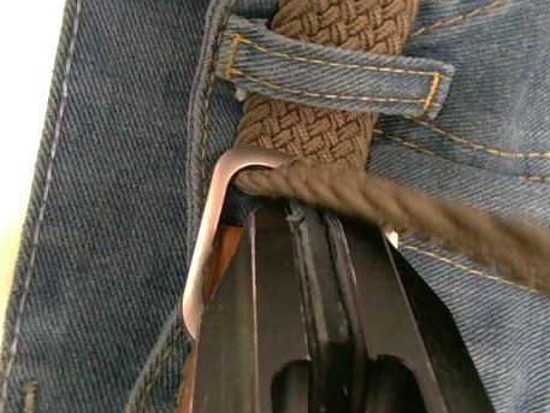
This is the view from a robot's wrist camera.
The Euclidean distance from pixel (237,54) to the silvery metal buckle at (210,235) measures four centimetres.
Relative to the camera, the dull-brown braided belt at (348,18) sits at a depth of nine centimetres.
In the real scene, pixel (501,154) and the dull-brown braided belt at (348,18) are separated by five centimetres, point to point.
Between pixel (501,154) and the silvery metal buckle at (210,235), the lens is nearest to the silvery metal buckle at (210,235).
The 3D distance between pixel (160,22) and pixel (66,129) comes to three centimetres.
